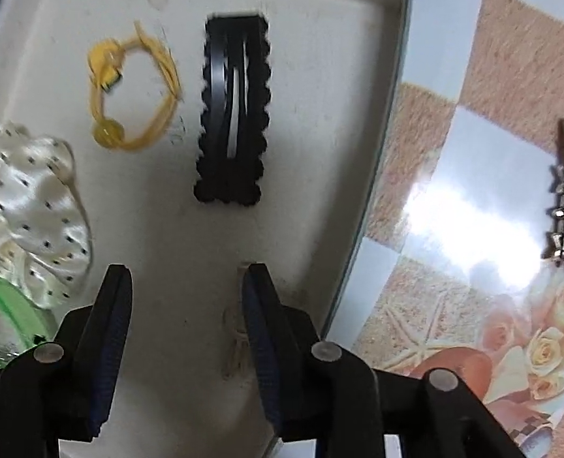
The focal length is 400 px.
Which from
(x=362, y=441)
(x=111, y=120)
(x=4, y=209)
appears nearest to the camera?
(x=362, y=441)

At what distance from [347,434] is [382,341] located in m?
0.106

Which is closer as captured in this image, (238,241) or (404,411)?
(404,411)

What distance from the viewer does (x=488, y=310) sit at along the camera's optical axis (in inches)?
6.18

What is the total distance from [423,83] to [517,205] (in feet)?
0.218

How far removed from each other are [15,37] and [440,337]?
0.272 meters

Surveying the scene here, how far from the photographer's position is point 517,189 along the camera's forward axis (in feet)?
0.501

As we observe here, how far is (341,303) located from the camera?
16.7 cm

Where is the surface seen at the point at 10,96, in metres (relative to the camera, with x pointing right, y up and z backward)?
(-0.158, 0.076, -0.187)

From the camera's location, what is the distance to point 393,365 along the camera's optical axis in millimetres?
165

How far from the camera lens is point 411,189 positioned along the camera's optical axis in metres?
0.161

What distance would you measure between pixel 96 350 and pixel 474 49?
181mm

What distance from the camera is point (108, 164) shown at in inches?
6.88

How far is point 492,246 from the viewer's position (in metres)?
0.156

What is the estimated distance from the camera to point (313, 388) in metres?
0.081

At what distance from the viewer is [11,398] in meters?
0.059

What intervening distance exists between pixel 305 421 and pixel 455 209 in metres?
0.116

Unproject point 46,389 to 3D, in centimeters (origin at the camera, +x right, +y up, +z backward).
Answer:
(-4.5, -3.4, -6.6)

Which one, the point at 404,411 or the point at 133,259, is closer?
the point at 404,411

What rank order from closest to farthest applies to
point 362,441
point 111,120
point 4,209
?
point 362,441, point 4,209, point 111,120

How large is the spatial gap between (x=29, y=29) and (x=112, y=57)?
80 millimetres

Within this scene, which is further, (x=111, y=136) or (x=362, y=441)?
(x=111, y=136)

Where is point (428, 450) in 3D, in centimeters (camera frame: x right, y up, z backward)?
(3.1, -4.4, -6.7)
